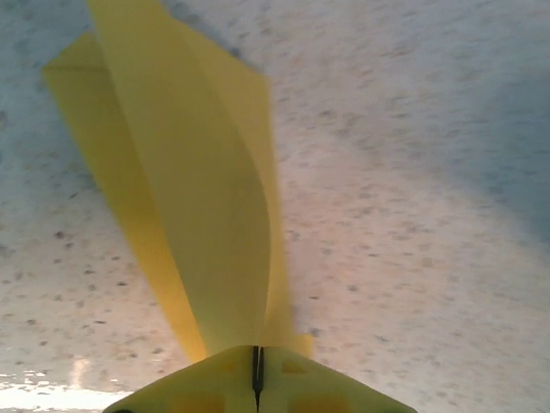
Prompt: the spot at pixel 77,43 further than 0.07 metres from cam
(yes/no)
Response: Yes

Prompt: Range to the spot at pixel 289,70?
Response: 0.153 metres from the camera.

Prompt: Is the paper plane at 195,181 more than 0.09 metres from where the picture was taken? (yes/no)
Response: Yes

